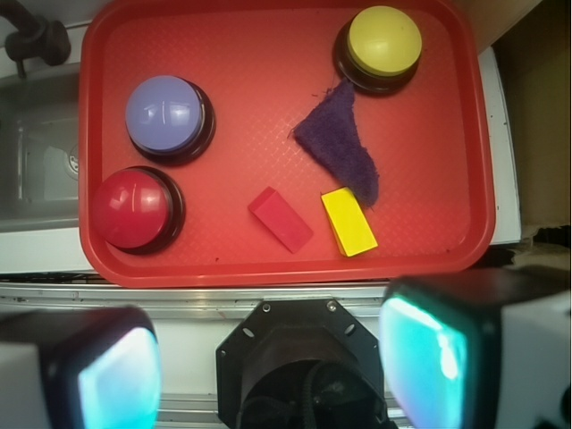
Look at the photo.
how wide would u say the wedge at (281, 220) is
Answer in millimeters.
31 mm
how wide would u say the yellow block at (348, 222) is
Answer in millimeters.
32 mm
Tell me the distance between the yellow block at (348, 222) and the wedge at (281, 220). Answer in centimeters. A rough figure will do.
6 cm
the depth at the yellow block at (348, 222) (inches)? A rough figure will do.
11 in
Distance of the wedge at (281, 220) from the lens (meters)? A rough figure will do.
0.28 m
